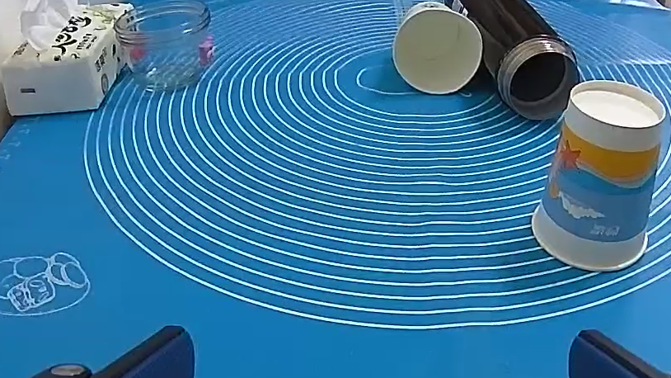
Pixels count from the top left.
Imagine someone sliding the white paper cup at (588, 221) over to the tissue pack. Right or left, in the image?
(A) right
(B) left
B
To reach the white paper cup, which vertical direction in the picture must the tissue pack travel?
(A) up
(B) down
B
